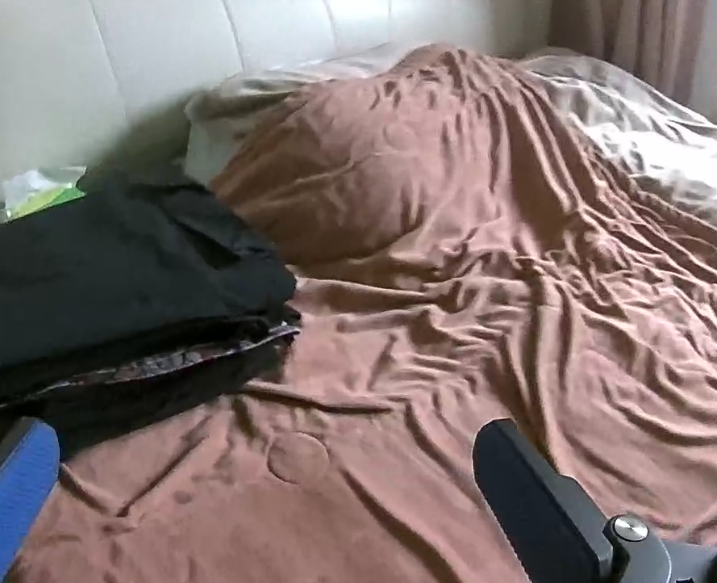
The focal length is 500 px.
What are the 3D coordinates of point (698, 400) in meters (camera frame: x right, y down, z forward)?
(0.436, 0.135, 0.534)

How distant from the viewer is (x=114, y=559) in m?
0.300

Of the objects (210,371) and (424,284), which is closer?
(210,371)

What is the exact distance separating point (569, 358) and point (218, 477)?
1.357 ft

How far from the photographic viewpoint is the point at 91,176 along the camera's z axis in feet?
2.676

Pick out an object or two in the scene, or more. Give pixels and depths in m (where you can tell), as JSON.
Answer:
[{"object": "bedspread", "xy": [474, 381], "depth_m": 0.538}, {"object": "pants", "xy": [103, 300]}]

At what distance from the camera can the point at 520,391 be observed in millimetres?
530

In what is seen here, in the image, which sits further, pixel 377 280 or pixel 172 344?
pixel 377 280

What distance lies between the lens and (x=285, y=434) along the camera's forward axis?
44.5cm

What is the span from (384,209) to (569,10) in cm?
123.7

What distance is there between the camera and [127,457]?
0.384m

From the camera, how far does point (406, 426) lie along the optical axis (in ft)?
1.555

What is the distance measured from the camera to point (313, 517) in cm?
36.9

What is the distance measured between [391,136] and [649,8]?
112.4 cm

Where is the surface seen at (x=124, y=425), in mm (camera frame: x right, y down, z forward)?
(-199, 118, 403)

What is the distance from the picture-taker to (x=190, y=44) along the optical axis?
817mm

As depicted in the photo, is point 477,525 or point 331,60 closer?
point 477,525

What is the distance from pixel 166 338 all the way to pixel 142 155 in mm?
583
